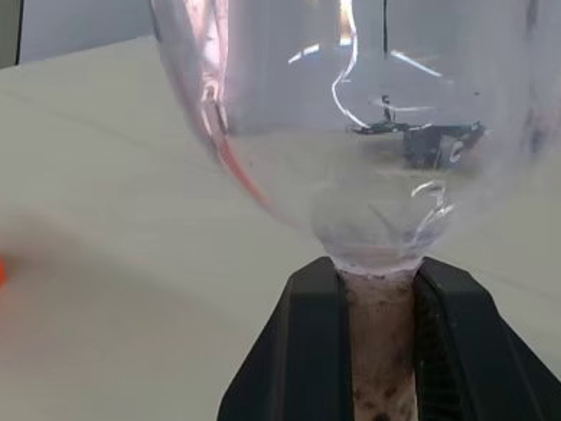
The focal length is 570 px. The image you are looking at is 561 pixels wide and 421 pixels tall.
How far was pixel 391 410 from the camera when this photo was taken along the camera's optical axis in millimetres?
84

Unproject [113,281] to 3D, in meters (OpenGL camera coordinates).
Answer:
(-0.066, -0.028, -0.228)

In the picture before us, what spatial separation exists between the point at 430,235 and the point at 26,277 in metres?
0.201

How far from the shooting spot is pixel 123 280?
9.00 inches

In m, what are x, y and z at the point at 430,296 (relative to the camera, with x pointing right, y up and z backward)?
(0.020, -0.012, -0.076)

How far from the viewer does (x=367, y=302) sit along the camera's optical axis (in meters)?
0.079

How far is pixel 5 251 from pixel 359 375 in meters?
0.219

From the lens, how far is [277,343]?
0.226ft

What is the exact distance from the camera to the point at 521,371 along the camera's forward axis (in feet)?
0.208

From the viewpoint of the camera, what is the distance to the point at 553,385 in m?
0.062

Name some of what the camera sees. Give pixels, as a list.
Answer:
- wine glass (388,64)

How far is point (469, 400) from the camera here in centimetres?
6.0

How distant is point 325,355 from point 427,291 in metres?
0.020

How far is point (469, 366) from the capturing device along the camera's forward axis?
6.3 centimetres
